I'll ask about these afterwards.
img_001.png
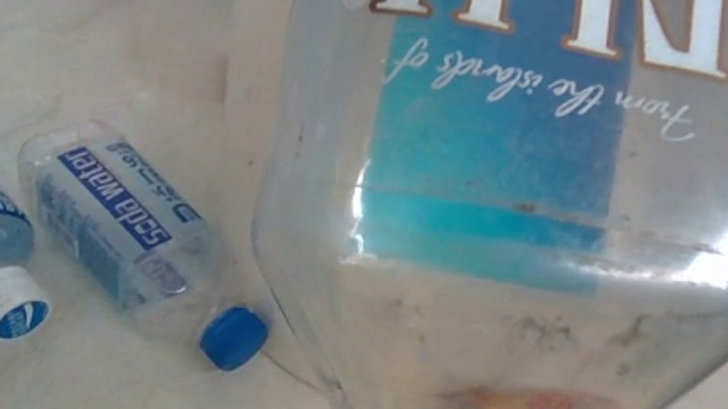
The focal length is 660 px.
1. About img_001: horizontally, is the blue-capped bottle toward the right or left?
left
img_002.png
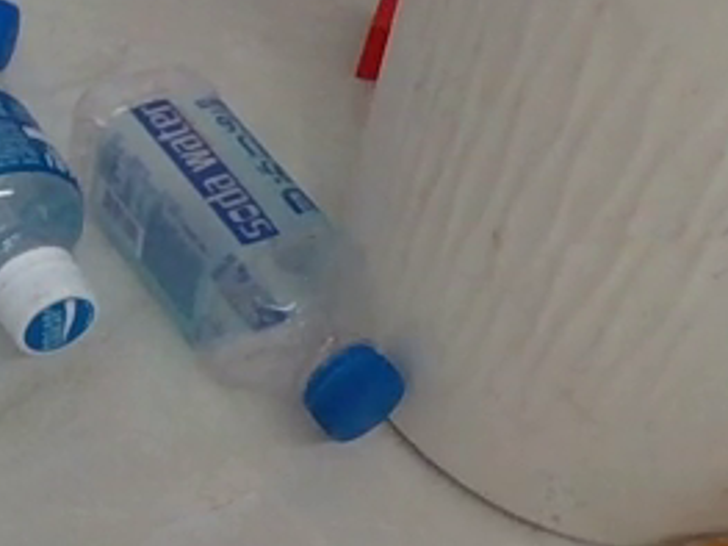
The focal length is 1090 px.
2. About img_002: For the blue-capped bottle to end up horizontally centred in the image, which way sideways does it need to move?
right
